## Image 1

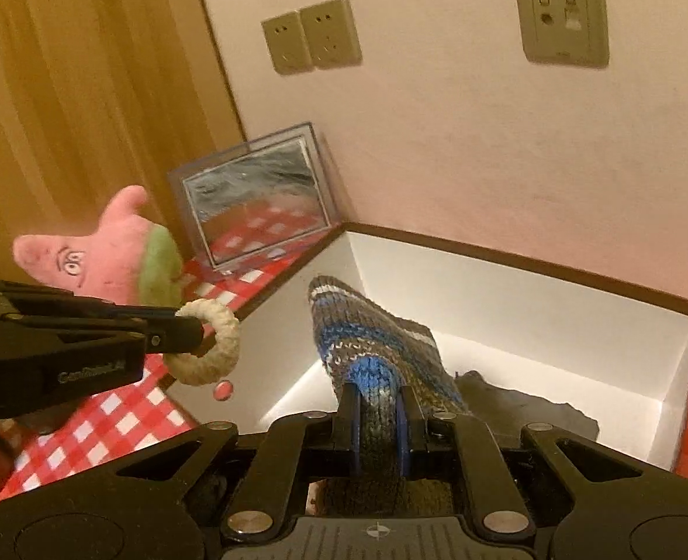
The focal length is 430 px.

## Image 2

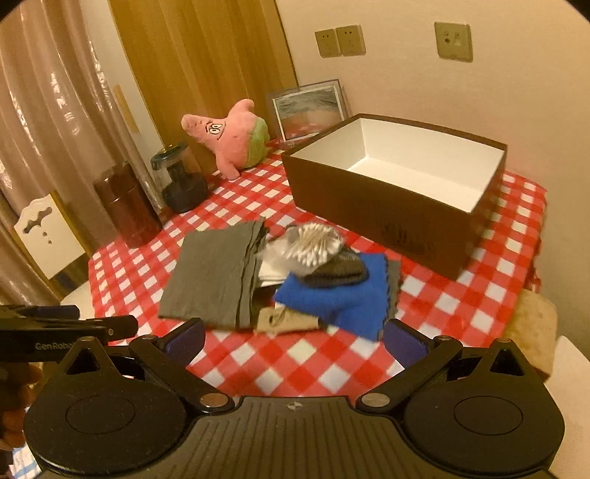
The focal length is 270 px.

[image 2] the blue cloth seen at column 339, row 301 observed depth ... 32 cm
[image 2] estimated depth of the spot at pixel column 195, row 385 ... 6 cm
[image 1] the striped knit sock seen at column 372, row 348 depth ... 15 cm
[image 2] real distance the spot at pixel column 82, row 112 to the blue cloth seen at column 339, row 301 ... 149 cm
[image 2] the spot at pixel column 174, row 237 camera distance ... 58 cm
